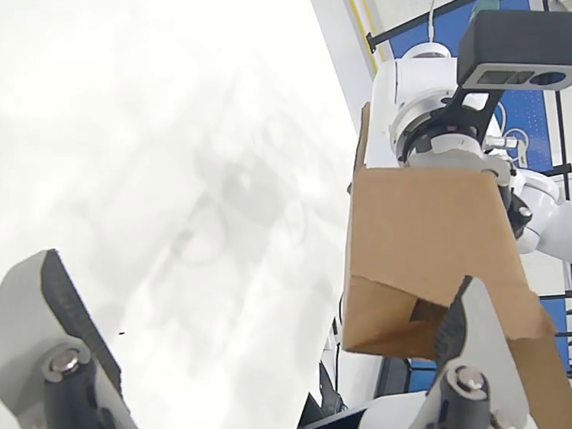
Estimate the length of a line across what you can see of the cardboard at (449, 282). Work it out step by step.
Physical size ≈ 9.6 cm
Opposite edges: (343, 326), (518, 254)
Size in the image = √((518 - 343)² + (326 - 254)²) = 189 px
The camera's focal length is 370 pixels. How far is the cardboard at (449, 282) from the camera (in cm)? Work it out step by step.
Depth = focal length × physical size / size in the image = 370 × 9.6 / 189 = 18.8 cm
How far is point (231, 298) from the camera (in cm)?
38.2
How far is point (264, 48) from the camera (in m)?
0.48
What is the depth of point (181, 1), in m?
0.36
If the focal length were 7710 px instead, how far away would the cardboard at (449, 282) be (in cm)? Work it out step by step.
Depth = focal length × physical size / size in the image = 7710 × 9.6 / 189 = 391.6 cm
